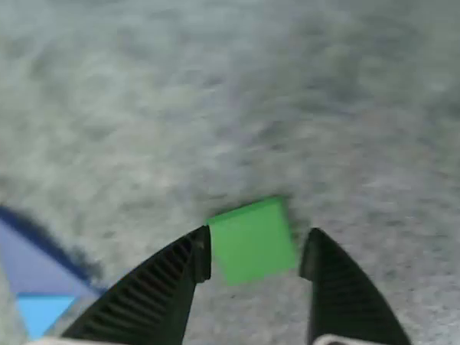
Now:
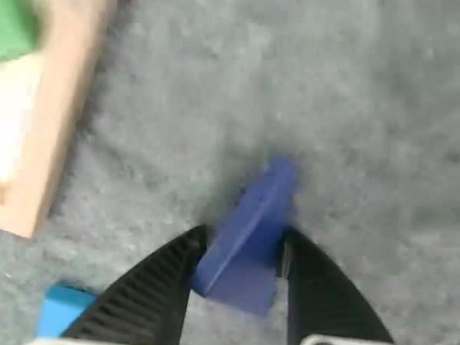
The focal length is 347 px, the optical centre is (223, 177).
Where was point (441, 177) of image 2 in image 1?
[207, 100]
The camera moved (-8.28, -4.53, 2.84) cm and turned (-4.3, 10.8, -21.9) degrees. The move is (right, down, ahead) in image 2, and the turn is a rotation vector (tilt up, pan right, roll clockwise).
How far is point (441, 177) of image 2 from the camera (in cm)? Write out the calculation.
Match in image 1: (207, 100)
Lens distortion: small
Corrected for the turn = (207, 100) rotated by (4.3, -10.8, 21.9) degrees = (177, 58)
Disparity in x = 177 - 441 = -264 px
Pixels from centre = 177 - 223 = -46 px
Depth = (focal length × move right - pixels from centre × move ahead) / disparity = (347 × (-8.28) - (-46) × 2.84) / (-264) = (-2873.16 - (-130.64)) / (-264) = -2742.52 / (-264) = 10.4 cm
